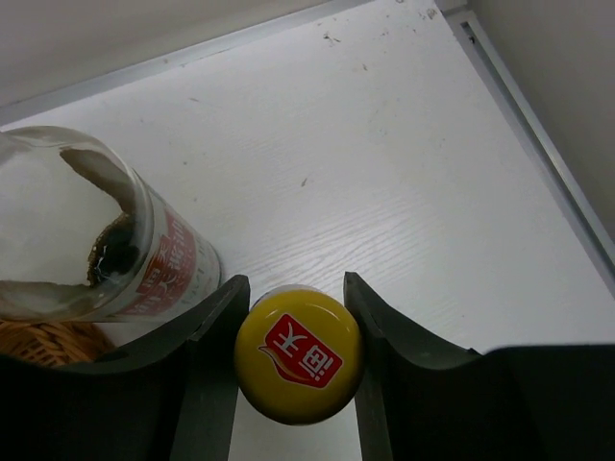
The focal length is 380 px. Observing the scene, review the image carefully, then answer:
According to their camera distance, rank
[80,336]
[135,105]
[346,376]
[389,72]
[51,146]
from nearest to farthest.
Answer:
[346,376], [51,146], [80,336], [135,105], [389,72]

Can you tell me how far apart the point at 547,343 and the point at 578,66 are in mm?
230

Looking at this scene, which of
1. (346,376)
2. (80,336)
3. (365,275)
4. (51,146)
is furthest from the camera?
(365,275)

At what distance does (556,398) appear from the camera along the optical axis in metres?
0.031

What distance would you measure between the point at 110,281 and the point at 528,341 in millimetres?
290

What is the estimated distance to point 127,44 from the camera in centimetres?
32.2

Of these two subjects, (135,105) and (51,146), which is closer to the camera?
(51,146)

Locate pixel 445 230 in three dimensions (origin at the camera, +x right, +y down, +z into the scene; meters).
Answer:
(0.109, -0.003, 0.301)

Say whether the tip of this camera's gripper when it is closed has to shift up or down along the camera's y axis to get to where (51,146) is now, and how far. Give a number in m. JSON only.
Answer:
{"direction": "up", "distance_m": 0.048}

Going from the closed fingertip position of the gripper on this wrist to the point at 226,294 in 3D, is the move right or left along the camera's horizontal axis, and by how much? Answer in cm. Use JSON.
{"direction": "left", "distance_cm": 2.1}

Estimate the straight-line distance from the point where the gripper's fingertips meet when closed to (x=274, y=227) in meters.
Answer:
0.146

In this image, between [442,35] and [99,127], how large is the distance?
12.24 inches

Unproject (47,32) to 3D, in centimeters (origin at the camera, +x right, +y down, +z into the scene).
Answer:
(-19.9, -15.3, 28.4)

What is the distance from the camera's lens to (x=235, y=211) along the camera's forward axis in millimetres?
293

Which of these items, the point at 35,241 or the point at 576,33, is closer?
the point at 35,241

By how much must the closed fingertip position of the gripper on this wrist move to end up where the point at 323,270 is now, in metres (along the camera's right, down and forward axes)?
(0.016, 0.008, 0.137)

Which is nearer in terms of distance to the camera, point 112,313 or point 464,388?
point 464,388

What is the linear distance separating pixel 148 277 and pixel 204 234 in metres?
0.150

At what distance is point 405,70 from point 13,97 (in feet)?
1.097

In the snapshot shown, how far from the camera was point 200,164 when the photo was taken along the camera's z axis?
30.1 centimetres

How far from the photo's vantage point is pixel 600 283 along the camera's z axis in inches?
11.75

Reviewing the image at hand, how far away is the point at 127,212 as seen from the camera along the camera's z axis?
0.417ft

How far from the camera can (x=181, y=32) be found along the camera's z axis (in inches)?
13.11

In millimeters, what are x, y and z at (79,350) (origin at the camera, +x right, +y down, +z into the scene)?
(-128, 65, 208)

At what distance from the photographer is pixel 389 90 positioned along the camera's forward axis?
0.327m

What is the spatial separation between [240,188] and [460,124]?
0.195 metres

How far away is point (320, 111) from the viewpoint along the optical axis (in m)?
0.318
